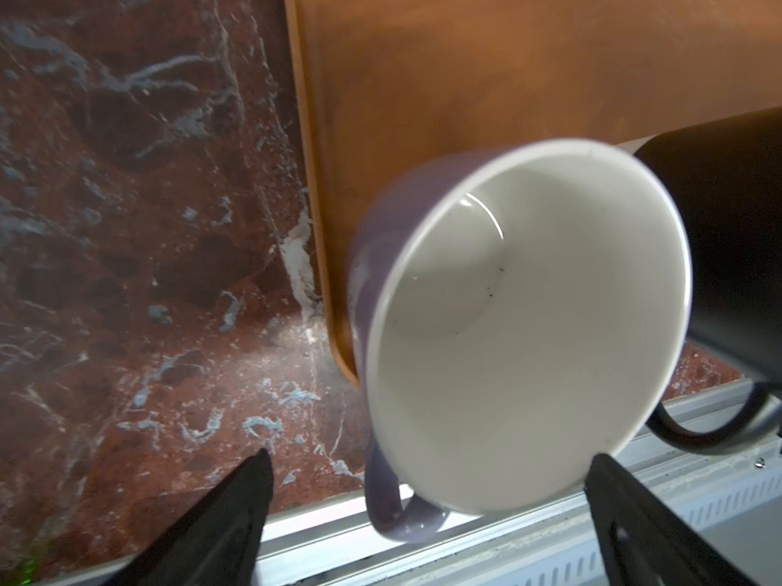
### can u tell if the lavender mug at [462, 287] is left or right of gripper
right

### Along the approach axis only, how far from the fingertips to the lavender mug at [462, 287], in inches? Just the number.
3.1

